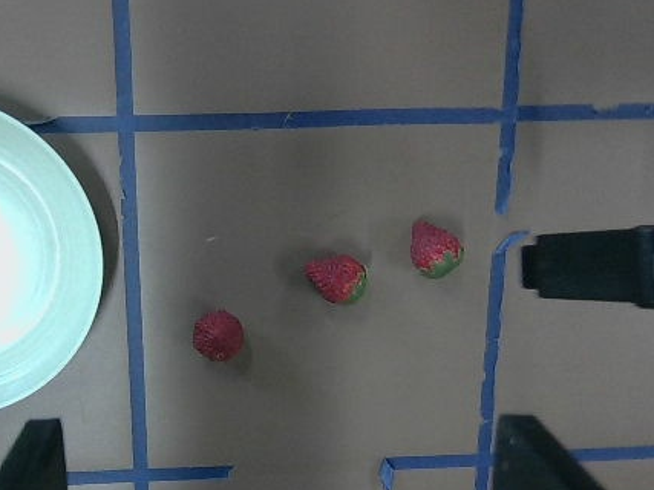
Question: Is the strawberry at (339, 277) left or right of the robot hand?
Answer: right

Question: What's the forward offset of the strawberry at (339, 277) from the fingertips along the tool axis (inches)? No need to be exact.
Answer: 11 in

